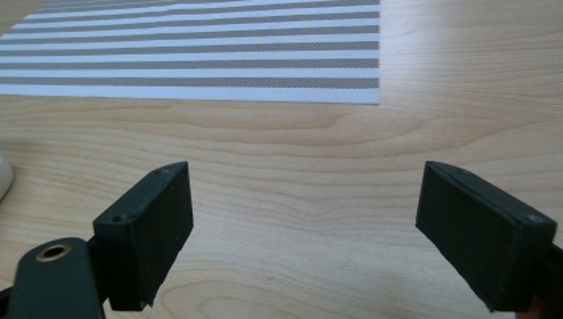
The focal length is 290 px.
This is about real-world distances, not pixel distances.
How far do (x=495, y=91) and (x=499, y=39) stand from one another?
0.06 meters

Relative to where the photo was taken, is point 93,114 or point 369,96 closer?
point 369,96

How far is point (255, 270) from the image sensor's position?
0.14 meters

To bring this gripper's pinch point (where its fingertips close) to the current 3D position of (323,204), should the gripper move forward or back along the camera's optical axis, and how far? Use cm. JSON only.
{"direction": "forward", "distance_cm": 4.6}

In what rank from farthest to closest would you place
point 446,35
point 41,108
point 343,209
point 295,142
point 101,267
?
point 41,108, point 446,35, point 295,142, point 343,209, point 101,267

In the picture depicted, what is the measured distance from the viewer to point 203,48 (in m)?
0.27

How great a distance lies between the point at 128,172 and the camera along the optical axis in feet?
0.64

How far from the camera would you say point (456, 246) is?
3.09 inches

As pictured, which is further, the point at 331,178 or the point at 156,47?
the point at 156,47

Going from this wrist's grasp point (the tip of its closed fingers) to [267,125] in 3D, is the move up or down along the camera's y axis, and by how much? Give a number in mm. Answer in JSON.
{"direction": "up", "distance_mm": 30}

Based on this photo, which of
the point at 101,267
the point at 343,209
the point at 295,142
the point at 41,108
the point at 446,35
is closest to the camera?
the point at 101,267

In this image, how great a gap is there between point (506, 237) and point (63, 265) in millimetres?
92

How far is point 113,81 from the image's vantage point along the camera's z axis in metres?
0.26

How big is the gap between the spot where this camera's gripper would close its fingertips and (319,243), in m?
0.05

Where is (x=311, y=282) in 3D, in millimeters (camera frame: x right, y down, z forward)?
(14, 58, 136)

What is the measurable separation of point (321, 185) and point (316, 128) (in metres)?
0.04

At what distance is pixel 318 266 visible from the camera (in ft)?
0.46

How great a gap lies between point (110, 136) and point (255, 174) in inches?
4.92

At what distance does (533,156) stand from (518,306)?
0.13 meters

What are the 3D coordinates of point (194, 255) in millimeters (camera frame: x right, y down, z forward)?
(-46, 52, 154)

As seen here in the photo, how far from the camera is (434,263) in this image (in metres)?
0.13

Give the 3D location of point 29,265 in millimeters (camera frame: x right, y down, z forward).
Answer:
(-49, 21, 55)

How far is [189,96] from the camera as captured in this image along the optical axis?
0.23 meters

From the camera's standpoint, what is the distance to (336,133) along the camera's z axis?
185 mm

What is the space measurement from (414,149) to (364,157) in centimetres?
2.9

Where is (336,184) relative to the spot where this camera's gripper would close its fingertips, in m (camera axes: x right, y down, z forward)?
(0.023, 0.008, 0.052)

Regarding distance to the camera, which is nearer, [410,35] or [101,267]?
[101,267]
